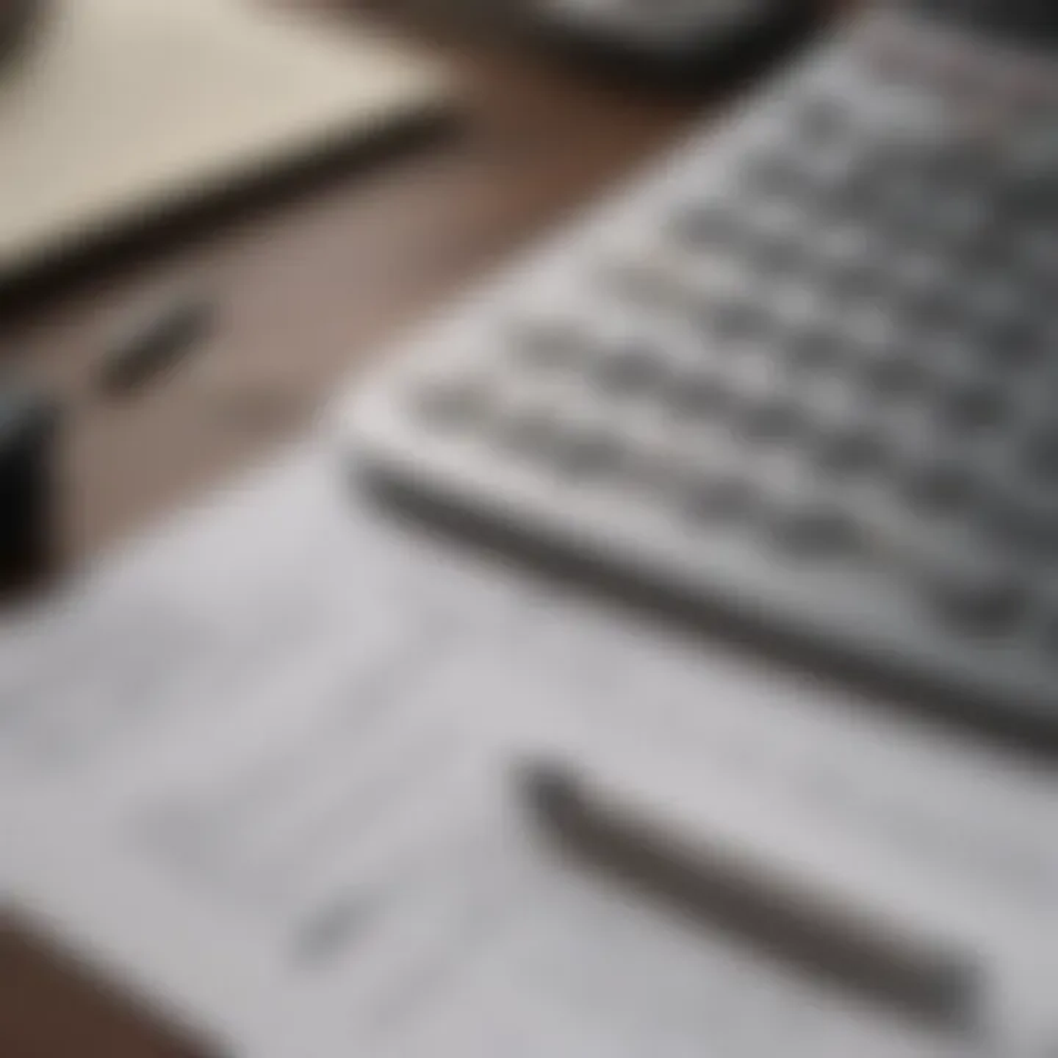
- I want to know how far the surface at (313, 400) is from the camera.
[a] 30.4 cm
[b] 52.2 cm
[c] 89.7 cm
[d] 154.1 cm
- [b] 52.2 cm
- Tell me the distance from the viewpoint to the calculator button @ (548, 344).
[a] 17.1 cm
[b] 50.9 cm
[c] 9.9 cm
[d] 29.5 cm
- [b] 50.9 cm
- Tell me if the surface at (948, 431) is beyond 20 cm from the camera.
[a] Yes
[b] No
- [a] Yes
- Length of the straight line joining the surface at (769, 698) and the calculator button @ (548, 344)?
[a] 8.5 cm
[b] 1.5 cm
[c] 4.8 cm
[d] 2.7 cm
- [a] 8.5 cm
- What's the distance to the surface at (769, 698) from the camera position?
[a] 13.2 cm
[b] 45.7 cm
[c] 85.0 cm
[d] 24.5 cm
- [b] 45.7 cm
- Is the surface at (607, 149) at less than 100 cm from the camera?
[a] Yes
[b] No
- [a] Yes
